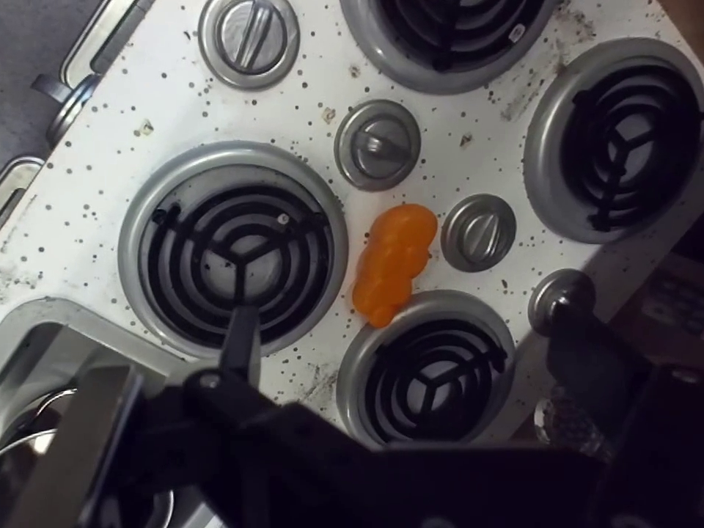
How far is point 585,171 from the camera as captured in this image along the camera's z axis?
359 mm

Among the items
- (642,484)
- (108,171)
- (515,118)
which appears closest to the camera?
(642,484)

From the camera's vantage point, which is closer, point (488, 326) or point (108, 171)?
point (108, 171)

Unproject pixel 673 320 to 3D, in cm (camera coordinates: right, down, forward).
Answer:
(19.5, 3.5, 34.2)

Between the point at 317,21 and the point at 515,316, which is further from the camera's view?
the point at 515,316

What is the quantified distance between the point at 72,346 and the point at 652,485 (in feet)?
1.037

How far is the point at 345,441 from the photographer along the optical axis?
0.088m

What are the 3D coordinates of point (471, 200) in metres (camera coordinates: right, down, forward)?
(0.077, -0.041, 0.355)

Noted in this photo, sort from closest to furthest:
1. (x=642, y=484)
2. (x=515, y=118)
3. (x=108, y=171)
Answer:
(x=642, y=484), (x=108, y=171), (x=515, y=118)

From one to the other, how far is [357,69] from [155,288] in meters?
0.171

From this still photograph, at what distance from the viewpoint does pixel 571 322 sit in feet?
0.509

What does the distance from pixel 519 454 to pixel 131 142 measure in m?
0.259

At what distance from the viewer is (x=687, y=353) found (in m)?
0.388

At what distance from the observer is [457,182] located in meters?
0.351

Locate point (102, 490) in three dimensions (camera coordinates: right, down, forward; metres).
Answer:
(-0.038, 0.035, 0.080)

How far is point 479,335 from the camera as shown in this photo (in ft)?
1.246

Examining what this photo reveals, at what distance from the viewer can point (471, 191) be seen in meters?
0.356

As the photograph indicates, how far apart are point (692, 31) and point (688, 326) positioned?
0.620 feet

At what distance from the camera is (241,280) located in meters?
0.317

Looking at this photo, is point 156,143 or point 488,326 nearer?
point 156,143

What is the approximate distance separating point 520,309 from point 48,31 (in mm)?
707

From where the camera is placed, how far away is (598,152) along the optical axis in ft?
1.166

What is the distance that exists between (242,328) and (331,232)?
0.623ft
